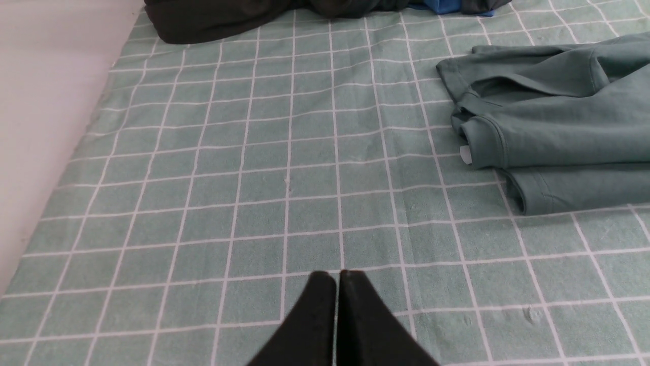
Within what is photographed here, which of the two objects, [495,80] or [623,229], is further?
[495,80]

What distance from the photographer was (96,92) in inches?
23.55

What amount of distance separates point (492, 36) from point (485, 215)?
0.278m

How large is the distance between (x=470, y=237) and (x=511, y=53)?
0.822 feet

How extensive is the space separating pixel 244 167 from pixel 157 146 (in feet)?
0.351

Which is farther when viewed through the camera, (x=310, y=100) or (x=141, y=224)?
(x=310, y=100)

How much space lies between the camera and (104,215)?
1.411ft

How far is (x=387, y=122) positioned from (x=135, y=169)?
0.859ft

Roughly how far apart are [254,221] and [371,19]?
350mm

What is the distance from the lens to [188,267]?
1.256 ft

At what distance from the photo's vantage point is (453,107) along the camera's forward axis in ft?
1.583

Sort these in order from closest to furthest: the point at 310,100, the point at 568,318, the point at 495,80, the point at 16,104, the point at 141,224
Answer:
1. the point at 568,318
2. the point at 141,224
3. the point at 495,80
4. the point at 310,100
5. the point at 16,104

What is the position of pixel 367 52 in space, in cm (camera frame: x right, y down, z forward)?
(4.9, -16.7, 56.1)

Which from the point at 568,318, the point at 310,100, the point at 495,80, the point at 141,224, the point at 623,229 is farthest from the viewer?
the point at 310,100

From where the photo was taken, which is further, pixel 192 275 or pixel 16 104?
pixel 16 104

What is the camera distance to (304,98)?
0.518 meters

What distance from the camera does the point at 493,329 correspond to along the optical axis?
1.059 feet

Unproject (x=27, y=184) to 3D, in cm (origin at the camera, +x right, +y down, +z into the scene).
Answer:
(-32.2, -0.4, 49.4)

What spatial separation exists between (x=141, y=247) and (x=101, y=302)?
55mm

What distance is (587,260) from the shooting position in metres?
0.351

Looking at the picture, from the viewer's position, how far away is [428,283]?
0.351 metres

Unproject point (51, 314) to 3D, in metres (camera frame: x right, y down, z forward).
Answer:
(-0.219, 0.100, 0.365)

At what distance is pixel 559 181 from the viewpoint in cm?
37.0
